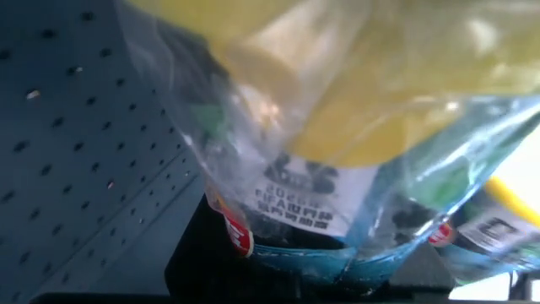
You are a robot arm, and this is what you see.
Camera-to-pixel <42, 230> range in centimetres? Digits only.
19.9
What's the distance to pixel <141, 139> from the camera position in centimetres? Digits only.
24.6
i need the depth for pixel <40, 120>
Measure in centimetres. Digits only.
16.8
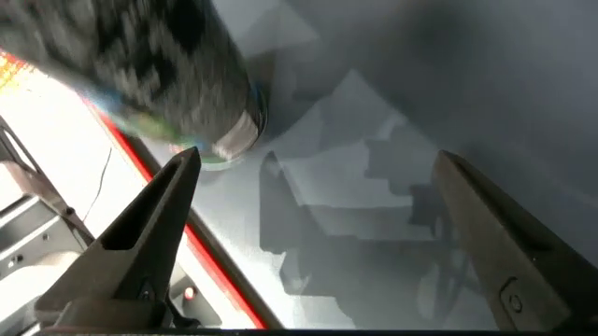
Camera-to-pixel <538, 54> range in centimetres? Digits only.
21.2
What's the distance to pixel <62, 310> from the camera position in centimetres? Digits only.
6.1
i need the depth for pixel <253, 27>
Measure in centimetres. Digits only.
23.2
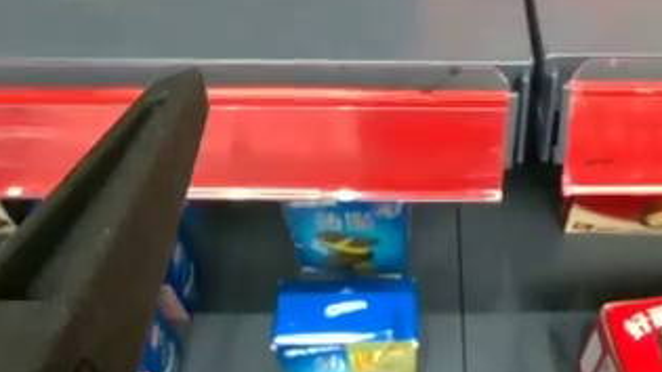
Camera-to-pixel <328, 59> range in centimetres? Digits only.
22.8
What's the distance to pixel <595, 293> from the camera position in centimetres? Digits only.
60.4
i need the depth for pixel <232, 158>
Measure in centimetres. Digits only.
24.0
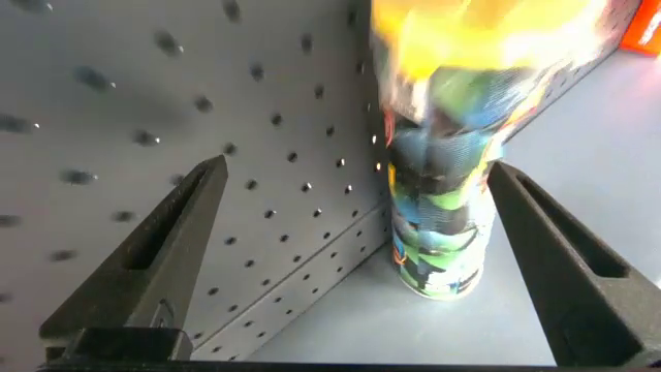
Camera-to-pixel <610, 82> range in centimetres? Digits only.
37.1
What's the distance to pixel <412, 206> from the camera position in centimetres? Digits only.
16.8
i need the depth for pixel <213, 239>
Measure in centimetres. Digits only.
16.9
